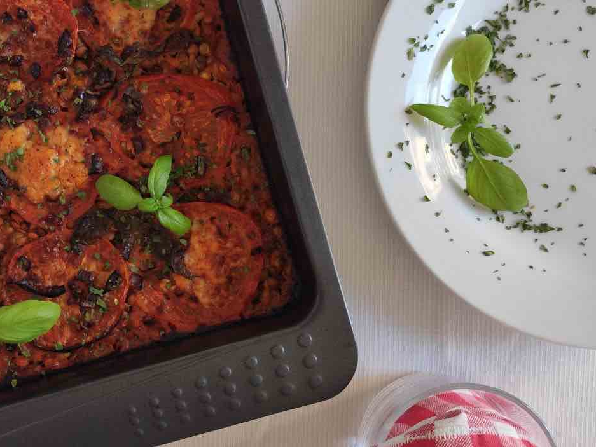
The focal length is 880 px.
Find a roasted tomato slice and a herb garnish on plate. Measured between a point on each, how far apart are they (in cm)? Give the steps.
Roasted tomato slice: pixel (172, 122), depth ≈ 44.5 cm
Herb garnish on plate: pixel (474, 134), depth ≈ 46.5 cm
Gap in the image plane ≈ 16.0 cm
Depth gap = 46.5 - 44.5 = 2.0 cm
Distance = √(gap in the image plane² + depth gap²) = √(16.0² + 2.0²) = 16.1 cm
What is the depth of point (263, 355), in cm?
40.9
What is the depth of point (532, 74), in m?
0.486
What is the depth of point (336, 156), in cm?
48.8
